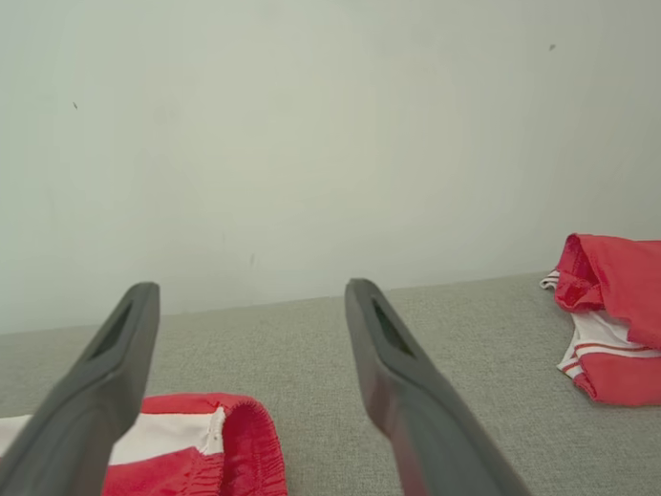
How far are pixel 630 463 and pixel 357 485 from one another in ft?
0.47

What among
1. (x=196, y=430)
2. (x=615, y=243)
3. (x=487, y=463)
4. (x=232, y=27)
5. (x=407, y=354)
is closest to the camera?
(x=487, y=463)

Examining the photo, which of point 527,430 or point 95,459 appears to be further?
point 527,430

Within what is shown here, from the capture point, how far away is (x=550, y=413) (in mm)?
292

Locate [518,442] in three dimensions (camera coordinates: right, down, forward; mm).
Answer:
(106, 111, 273)

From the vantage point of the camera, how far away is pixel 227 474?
0.22 m

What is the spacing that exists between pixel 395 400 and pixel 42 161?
0.69m

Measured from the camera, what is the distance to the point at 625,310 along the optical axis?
0.34 m

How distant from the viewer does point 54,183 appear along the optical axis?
61.9 centimetres

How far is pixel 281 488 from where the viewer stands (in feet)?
0.70

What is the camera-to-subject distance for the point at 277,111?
0.59m

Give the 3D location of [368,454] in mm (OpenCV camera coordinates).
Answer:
(22, 122, 273)

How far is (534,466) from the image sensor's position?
0.26 meters

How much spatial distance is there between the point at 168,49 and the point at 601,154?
531 mm

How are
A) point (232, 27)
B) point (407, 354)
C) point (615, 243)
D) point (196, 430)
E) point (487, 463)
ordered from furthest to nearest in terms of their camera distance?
1. point (232, 27)
2. point (615, 243)
3. point (196, 430)
4. point (407, 354)
5. point (487, 463)

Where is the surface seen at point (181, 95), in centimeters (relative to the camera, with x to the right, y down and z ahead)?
(-18.7, -19.2, 58.2)

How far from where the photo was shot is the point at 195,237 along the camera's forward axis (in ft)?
2.10

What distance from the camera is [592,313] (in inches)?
14.70

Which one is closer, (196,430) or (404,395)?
(404,395)

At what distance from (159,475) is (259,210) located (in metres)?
0.43

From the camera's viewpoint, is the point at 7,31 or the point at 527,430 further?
the point at 7,31

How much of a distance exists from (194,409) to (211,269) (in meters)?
0.42

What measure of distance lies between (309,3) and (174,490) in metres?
0.52
